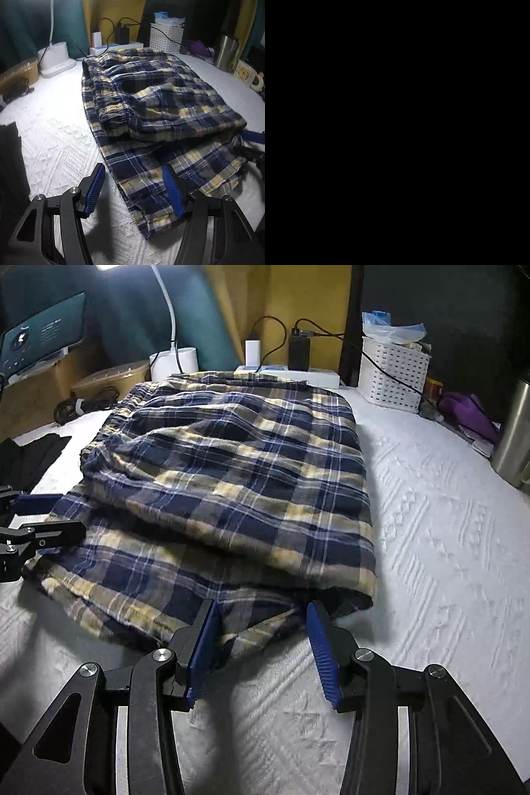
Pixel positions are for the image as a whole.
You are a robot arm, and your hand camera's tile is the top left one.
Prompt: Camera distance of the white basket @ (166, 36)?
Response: 32.2 cm

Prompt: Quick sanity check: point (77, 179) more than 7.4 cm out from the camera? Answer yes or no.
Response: yes

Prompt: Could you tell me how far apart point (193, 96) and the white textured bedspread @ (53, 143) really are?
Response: 20.3 cm

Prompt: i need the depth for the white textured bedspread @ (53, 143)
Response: 13.1 cm

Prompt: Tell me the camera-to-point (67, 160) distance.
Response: 11.9 cm

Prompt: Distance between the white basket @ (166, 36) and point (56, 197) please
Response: 47.8 cm

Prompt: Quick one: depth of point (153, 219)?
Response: 8.1 cm

